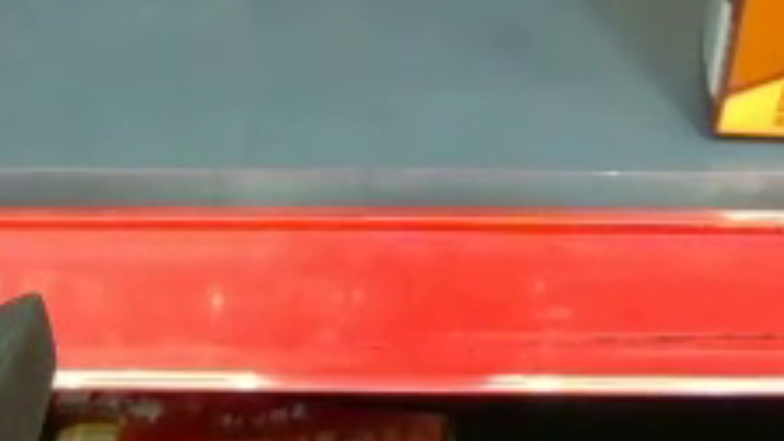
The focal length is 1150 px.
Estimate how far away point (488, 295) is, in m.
0.253
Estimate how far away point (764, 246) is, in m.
0.245
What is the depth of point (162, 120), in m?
0.264
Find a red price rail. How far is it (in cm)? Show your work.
Position in the image: (351, 288)
Endpoints: (526, 394), (527, 212)
Apparent span = sqrt((527 - 526)**2 + (394 - 212)**2) = 182 px
Real span ~ 4.2 cm
Distance from the camera = focal length * real span / apparent span = 1150 * 4.2 / 182 = 26.5 cm
